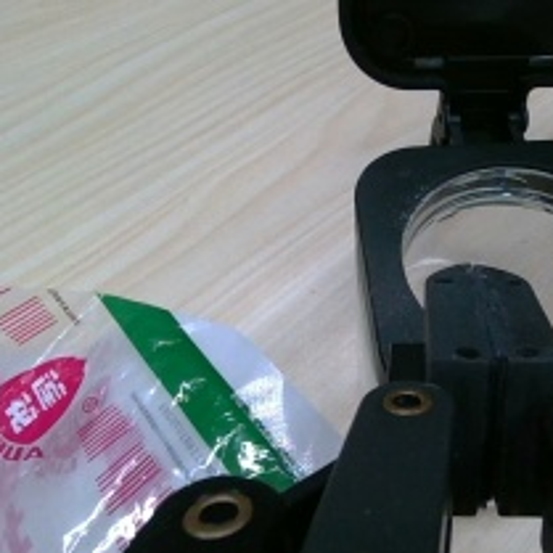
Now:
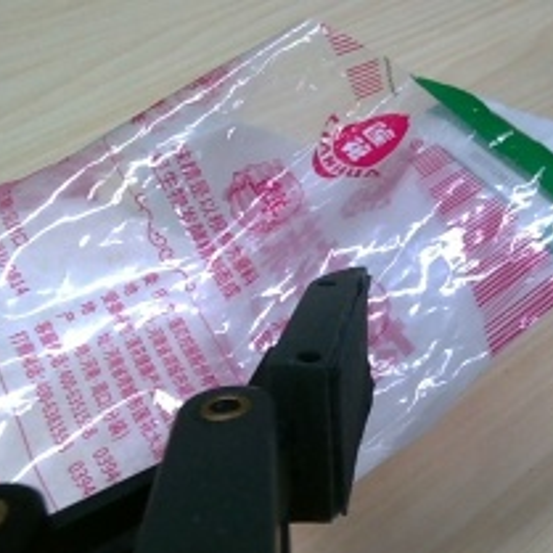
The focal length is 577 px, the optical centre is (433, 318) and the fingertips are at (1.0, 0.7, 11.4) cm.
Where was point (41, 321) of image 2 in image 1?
out of view
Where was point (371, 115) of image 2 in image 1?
[41, 361]
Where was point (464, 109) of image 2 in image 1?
[150, 345]
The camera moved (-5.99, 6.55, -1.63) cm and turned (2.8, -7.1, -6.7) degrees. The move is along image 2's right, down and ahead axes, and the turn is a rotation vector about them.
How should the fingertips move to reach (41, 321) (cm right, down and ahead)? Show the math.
In image 1: out of view, so can't triangulate
Depth by eye ~ 13.3 cm
Right of the camera ~ -9.2 cm
Down from the camera ~ 0.1 cm
From the fingertips = (right, down, depth) - fingertips = (-9.2, 0.1, 13.3) - (1.0, 0.7, 11.4) = (-10.2, -0.6, 1.9) cm
Between the fingers? no
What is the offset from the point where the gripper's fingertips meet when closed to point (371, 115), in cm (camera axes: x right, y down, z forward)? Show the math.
In image 1: (41, 361)
Lens distortion: small
With the camera's turn undone = (41, 361) rotated by (-2.8, 7.1, 6.7) degrees = (133, 346)
Shift in x = 133 - 371 = -238 px
Pixels from centre = 133 - 433 = -300 px
Depth = (focal length * move right - pixels from centre * move ahead) / shift = (577 * (-5.99) - (-300) * (-1.63)) / (-238) = (-3456.23 - 489) / (-238) = -3945.23 / (-238) = 16.6 cm
Right of the camera = (x - centre x) * depth / focal length = (371 - 433) * 16.6 / 577 = -1.8 cm
Down from the camera = (y - centre y) * depth / focal length = (115 - 318) * 16.6 / 577 = -5.8 cm
From the fingertips = (right, down, depth) - fingertips = (-1.8, -5.8, 16.6) - (1.0, 0.7, 11.4) = (-2.8, -6.5, 5.2) cm
Between the fingers? no
